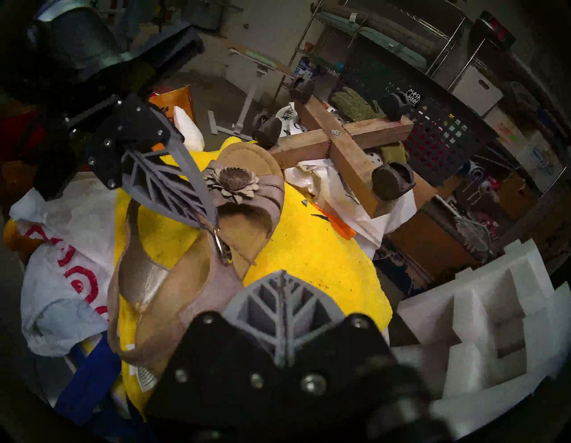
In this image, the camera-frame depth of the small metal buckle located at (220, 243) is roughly 0.14 m.
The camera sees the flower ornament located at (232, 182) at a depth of 0.21 m.
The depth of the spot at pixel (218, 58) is 2.89 m.
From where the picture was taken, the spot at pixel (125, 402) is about 0.13 m away.
